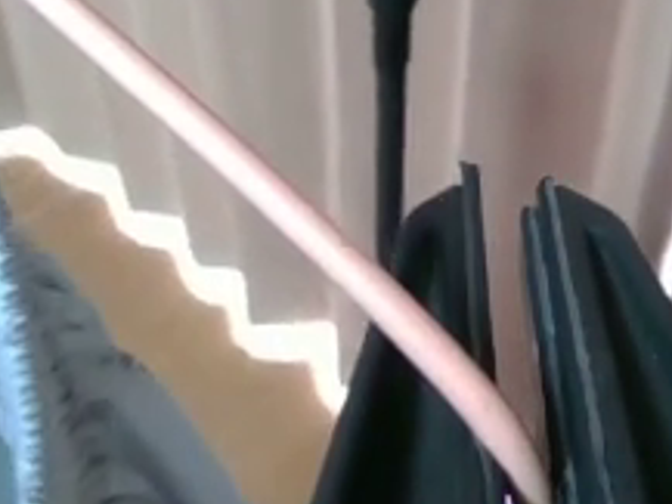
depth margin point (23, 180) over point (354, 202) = 48.6 centimeters
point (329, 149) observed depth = 112.4 centimeters
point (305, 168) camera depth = 114.9 centimeters
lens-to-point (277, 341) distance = 139.7 centimeters
